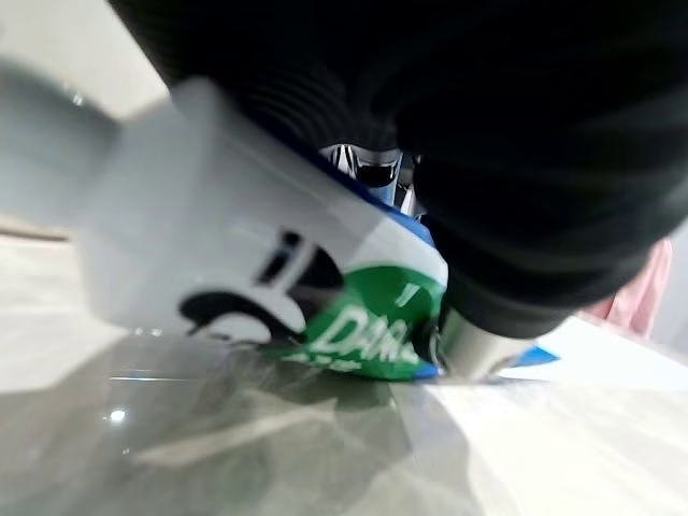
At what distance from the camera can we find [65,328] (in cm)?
12.8

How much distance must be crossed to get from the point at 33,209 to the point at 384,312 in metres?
0.091

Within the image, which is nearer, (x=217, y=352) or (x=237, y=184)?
(x=237, y=184)

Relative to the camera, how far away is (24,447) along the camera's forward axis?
8.0cm

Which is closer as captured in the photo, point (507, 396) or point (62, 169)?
point (62, 169)

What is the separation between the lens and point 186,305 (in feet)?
0.232

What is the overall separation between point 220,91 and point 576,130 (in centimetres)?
5.6

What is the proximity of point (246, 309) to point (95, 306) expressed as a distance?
0.028 m

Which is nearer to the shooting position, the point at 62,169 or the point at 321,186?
the point at 62,169

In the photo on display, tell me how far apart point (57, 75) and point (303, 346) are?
0.435 metres

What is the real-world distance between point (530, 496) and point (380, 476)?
50mm

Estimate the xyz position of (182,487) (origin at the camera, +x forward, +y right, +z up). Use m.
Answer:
(0.081, -0.040, -0.051)

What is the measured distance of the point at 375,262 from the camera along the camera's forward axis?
0.330 feet

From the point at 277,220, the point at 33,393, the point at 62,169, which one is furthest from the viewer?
the point at 33,393

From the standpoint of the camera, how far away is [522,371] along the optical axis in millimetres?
183

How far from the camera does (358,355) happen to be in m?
0.124

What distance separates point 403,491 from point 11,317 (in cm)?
15.4

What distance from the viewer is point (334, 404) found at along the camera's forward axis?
123mm

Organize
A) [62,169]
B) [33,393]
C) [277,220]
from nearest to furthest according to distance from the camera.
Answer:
[62,169] < [277,220] < [33,393]

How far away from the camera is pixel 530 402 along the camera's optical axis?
0.154 metres

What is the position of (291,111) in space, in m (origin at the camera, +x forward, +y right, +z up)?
(0.065, -0.011, 0.032)

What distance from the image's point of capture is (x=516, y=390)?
161mm

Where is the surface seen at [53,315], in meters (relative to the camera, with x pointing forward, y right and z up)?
(0.134, -0.118, -0.015)
